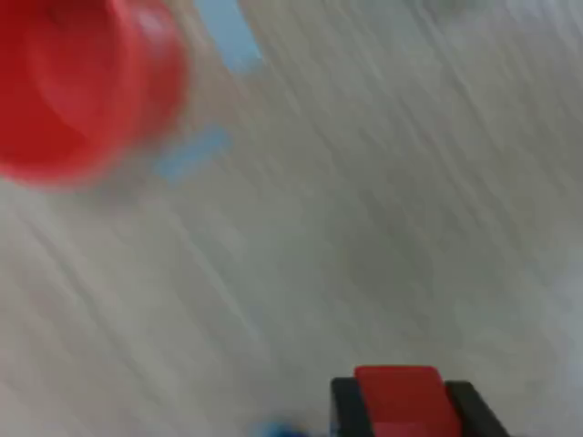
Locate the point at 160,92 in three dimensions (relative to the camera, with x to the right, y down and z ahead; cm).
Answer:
(-5.7, -5.6, 24.4)

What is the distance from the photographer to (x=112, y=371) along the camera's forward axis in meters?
0.328

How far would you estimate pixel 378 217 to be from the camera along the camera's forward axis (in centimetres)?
27.4

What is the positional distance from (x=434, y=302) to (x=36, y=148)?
0.649ft

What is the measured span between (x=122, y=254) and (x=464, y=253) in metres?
0.179

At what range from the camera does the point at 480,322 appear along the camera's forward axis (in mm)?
279

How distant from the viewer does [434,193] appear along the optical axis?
10.46 inches

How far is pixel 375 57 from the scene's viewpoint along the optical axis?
0.254m

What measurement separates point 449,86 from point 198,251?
15.0cm

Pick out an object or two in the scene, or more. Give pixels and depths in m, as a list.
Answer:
- red cube (402,400): 0.148 m

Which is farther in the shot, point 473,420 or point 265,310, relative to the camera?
point 265,310

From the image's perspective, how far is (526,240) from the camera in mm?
264

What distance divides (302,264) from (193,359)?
8.7 centimetres

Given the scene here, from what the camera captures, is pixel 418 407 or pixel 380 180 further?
pixel 380 180

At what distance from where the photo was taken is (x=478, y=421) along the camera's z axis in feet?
0.441

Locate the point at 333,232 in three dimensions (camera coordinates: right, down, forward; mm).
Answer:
(22, 6, 280)

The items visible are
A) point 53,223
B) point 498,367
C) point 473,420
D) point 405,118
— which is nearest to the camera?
point 473,420

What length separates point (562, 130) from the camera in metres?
0.248
